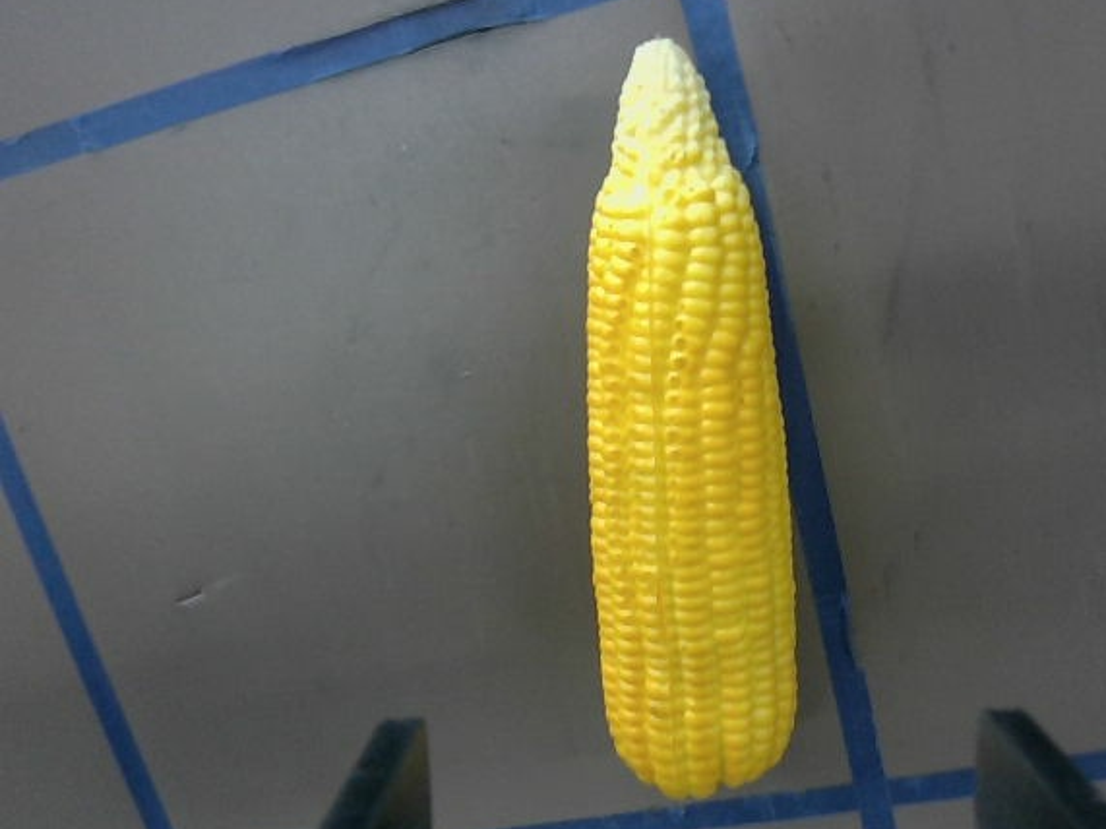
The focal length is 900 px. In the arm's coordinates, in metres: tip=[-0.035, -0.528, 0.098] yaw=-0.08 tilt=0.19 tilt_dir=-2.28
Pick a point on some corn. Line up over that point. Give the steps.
Corn: at (690, 521)
Spot straight below the gripper: (702, 600)
Offset right in the picture ≈ -0.003 m
Offset up in the picture ≈ 0.020 m
Picture right, in the arm's axes = (cos(yaw), sin(yaw)) = (cos(-0.08), sin(-0.08)) = (0.997, -0.080)
Picture up, in the arm's axes = (-sin(yaw), cos(yaw)) = (0.080, 0.997)
Move = offset right * picture right + offset up * picture up = -0.003 * (0.997, -0.080) + 0.020 * (0.080, 0.997) = (-0.001, 0.020) m
Goal = tip + move = (-0.035, -0.528) + (-0.001, 0.020) = (-0.036, -0.508) m
Length of the move = sqrt((-0.001)^2 + 0.020^2) = 0.02002 m
Lined up already (within 0.02 m)? 0.02002 >= 0.02, so no
